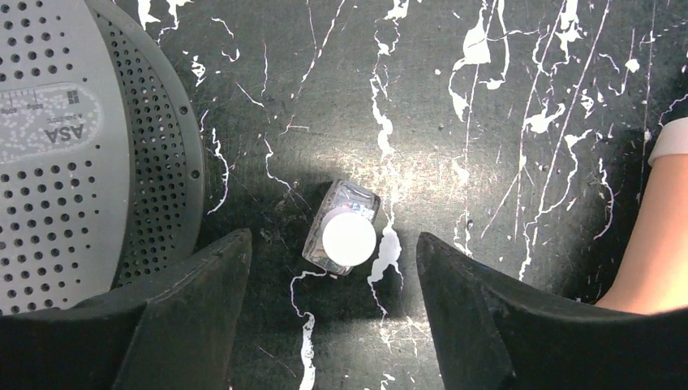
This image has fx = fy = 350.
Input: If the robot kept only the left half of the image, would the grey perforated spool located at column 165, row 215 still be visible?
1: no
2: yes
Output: 2
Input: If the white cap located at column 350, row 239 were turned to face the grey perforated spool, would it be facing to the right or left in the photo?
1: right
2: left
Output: 2
